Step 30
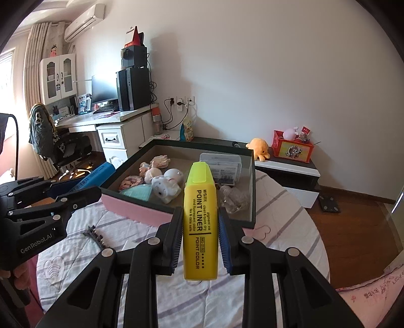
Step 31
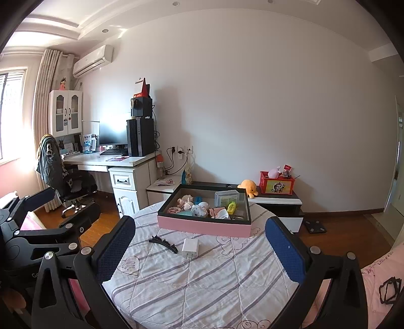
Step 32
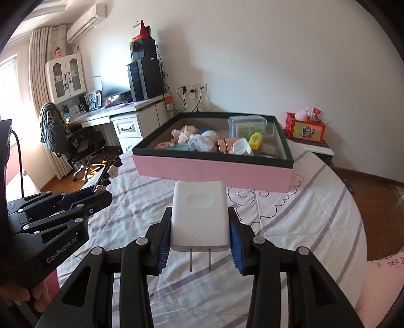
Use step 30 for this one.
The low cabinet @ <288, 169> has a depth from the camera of 1.005 meters.
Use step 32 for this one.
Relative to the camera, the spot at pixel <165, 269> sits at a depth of 0.146 meters.
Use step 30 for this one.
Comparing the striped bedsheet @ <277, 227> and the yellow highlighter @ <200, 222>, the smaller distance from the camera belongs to the yellow highlighter.
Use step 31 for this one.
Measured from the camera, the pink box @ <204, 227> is 0.438 meters away.
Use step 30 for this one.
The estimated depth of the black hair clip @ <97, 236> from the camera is 0.212 meters.
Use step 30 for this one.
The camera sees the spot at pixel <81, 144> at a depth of 1.434 meters.
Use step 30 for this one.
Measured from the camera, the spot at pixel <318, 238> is 0.206 meters away.
